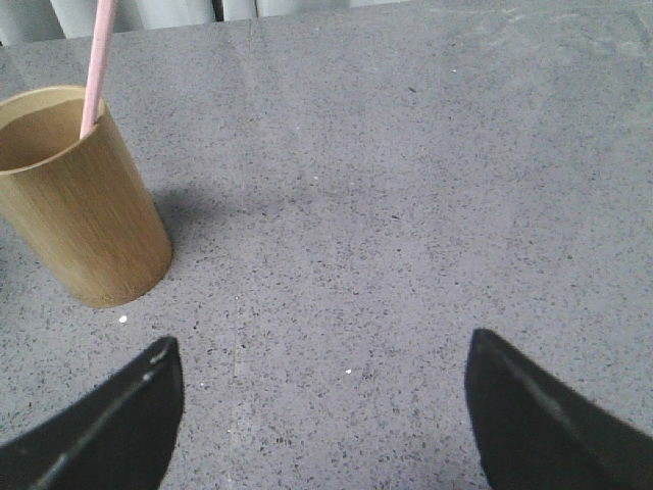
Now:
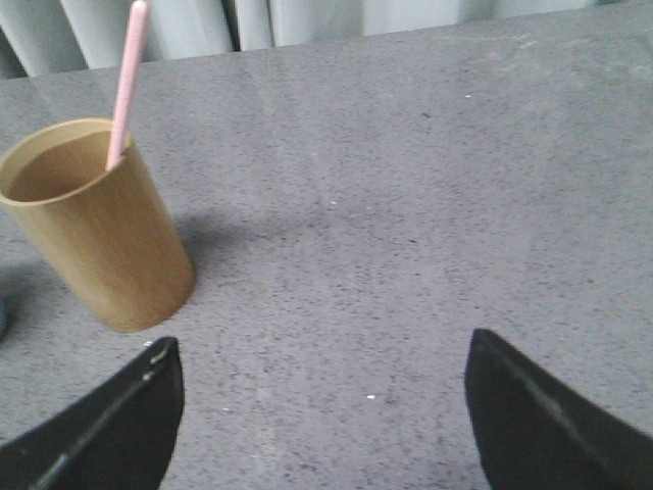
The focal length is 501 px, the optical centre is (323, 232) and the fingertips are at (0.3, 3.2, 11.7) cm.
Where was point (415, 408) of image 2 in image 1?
[392, 382]
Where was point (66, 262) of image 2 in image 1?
[38, 236]
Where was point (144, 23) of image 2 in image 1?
out of view
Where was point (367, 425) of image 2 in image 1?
[344, 399]
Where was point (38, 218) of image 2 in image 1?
[6, 189]
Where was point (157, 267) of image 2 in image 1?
[133, 242]
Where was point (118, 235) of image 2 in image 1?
[92, 207]
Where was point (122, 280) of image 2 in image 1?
[97, 255]
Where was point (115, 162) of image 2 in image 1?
[88, 131]
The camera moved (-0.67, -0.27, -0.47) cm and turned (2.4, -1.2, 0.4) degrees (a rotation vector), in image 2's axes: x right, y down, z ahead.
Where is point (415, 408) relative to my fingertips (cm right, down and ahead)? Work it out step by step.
Same point in image 1: (392, 382)
Lens distortion: small
With the camera's turn undone = (392, 382) rotated by (-2.4, 1.2, -0.4) degrees = (405, 405)
Shift in x = 405 - 415 = -10 px
Pixels from centre = 405 - 323 = 82 px
Depth = (focal length × move right - pixels from centre × move ahead) / shift = (501 × (-0.67) - 82 × (-0.47)) / (-10) = (-335.67 - (-38.54)) / (-10) = -297.13 / (-10) = 29.7 cm
Right of the camera = (x - centre x) × depth / focal length = (415 - 323) × 29.7 / 501 = 5.5 cm
Down from the camera = (y - centre y) × depth / focal length = (408 - 232) × 29.7 / 501 = 10.4 cm
Offset = (right, down, depth) - fingertips = (5.5, 10.4, 29.7) - (0.3, 3.2, 11.7) = (5.2, 7.2, 18.0) cm
If I closed now, would that point be between the fingertips? no
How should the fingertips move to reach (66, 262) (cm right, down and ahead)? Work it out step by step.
Same point in image 1: (38, 236)
Lens distortion: small
With the camera's turn undone = (38, 236) rotated by (-2.4, 1.2, -0.4) degrees = (51, 259)
Shift in x = 51 - 66 = -15 px
Pixels from centre = 51 - 323 = -272 px
Depth = (focal length × move right - pixels from centre × move ahead) / shift = (501 × (-0.67) - (-272) × (-0.47)) / (-15) = (-335.67 - 127.84) / (-15) = -463.51 / (-15) = 30.9 cm
Right of the camera ≈ -15.6 cm
Down from the camera ≈ 1.8 cm
Offset = (right, down, depth) - fingertips = (-15.6, 1.8, 30.9) - (0.3, 3.2, 11.7) = (-15.9, -1.4, 19.2) cm
If I closed now, would that point be between the fingertips? no
